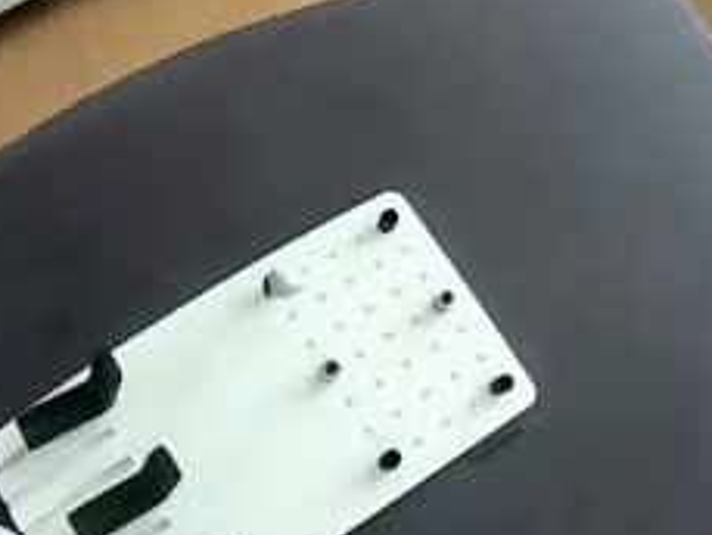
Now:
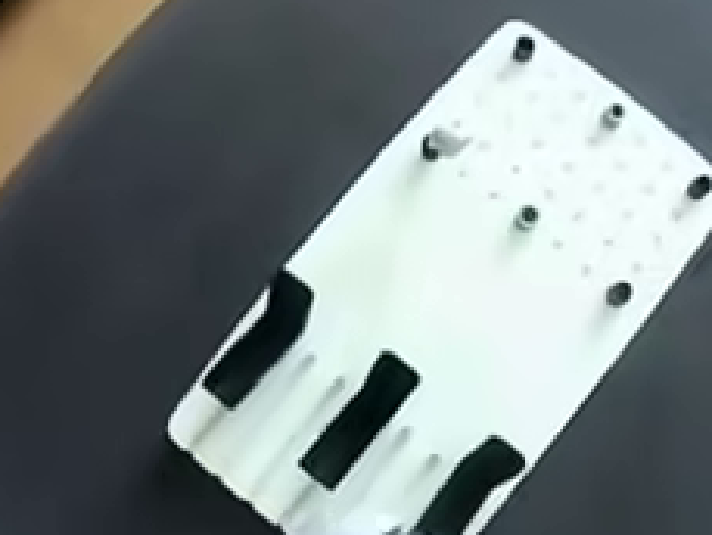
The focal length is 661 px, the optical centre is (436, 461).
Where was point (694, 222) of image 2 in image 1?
[486, 415]
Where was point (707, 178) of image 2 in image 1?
[511, 379]
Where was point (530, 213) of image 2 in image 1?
[332, 367]
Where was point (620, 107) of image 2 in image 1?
[452, 295]
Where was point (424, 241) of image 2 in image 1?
[236, 363]
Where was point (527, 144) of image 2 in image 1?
[357, 306]
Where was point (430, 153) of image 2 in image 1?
[268, 290]
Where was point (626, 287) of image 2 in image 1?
[397, 456]
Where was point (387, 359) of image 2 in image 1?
[161, 453]
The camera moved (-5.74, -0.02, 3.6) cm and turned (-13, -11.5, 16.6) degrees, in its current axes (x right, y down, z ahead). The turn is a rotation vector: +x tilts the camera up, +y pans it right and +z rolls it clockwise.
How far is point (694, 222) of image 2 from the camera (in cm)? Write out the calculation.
In image 1: (486, 415)
Lens distortion: too large to triangulate
Depth by eye: about 32.0 cm
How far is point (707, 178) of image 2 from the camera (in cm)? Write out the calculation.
In image 1: (511, 379)
Lens distortion: too large to triangulate
Depth by eye: about 30.9 cm
